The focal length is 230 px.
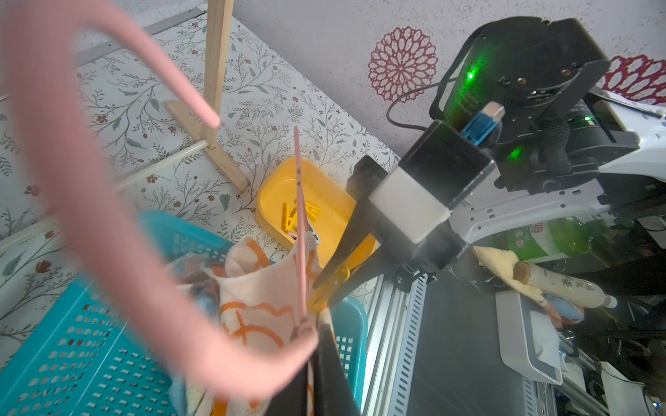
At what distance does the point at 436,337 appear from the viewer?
51.1cm

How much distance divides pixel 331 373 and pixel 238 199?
15.99 inches

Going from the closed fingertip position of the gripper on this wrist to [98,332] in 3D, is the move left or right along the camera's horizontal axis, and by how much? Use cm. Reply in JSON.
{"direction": "left", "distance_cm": 25.6}

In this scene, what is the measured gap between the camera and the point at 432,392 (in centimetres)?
45.6

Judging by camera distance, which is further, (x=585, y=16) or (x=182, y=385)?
(x=585, y=16)

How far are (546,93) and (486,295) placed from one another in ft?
2.139

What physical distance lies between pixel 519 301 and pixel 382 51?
0.700 m

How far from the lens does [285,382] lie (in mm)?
67

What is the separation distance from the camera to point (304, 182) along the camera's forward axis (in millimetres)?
521

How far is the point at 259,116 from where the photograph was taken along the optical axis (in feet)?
1.781

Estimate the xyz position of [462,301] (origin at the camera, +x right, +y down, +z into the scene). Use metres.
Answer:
(0.365, 0.224, 0.582)

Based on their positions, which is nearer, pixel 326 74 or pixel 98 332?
pixel 98 332

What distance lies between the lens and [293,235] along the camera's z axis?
45.4cm

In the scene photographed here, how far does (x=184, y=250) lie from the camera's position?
1.051ft

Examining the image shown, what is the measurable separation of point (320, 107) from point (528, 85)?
21.96 inches

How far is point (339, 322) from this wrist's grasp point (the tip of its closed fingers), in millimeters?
293

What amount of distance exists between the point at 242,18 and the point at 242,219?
2.051 ft

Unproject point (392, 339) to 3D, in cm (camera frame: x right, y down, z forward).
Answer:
(15.1, 25.0, 46.4)

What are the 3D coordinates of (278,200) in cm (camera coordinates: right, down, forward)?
(-8.0, -1.1, 48.2)

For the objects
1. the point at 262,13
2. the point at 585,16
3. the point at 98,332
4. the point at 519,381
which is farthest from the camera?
the point at 262,13

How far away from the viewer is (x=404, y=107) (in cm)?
67.0

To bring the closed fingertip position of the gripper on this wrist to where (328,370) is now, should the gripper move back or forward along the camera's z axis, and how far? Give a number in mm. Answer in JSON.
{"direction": "back", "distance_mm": 25}

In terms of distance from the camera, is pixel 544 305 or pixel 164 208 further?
pixel 544 305

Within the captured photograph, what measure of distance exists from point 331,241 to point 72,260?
16.01 inches

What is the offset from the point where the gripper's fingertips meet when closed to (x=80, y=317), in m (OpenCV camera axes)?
(-0.244, 0.058, 0.145)

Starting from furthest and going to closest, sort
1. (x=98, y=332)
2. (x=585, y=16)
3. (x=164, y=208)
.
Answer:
(x=585, y=16)
(x=164, y=208)
(x=98, y=332)

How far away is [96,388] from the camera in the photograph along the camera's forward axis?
0.277m
